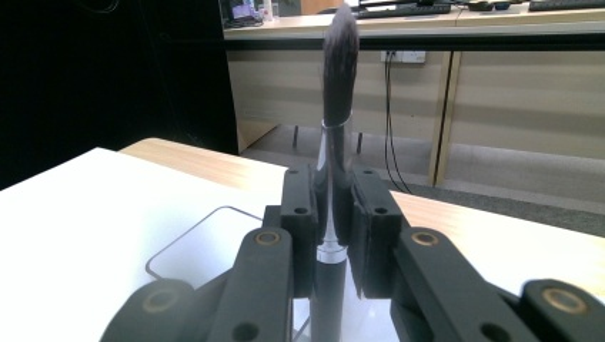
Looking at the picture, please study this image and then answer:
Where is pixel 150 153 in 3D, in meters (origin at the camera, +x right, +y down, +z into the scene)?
(-0.280, -0.034, 0.572)

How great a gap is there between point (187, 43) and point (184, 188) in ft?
3.441

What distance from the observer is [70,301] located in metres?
0.271

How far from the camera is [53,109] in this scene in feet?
3.556

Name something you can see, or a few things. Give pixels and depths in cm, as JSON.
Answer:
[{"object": "makeup brush", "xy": [338, 86], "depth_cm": 7.9}]

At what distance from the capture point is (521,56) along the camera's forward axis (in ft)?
3.486

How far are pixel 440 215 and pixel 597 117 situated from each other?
44.10 inches

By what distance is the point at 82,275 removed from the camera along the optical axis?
0.967ft

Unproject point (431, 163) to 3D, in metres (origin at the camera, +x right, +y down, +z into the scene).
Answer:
(0.595, -0.037, 1.408)

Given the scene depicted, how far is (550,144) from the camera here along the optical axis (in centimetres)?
115.1

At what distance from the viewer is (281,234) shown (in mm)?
71

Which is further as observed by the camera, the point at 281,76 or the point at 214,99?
the point at 281,76

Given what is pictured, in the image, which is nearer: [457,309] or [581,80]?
[457,309]

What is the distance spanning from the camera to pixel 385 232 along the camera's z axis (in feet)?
0.244

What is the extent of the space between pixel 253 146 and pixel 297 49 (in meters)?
1.095

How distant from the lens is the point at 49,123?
1.079 m

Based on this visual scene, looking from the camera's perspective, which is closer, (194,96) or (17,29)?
(17,29)

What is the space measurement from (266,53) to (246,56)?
123mm
